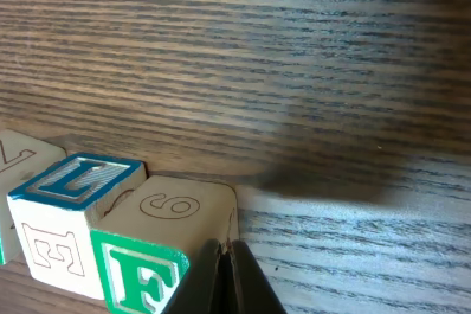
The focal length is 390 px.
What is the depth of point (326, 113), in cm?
9.5
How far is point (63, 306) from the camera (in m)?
0.176
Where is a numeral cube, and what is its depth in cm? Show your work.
Pixel: (176, 213)
Opposite edges: (104, 292), (214, 183)
Span in pixels = √((214 - 104)² + (292 - 183)²) = 155 px
Actual span ≈ 4.3 cm
Depth = focal length × actual span / span in pixels = 390 × 4.3 / 155 = 10.8 cm
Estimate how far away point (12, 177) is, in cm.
11.8
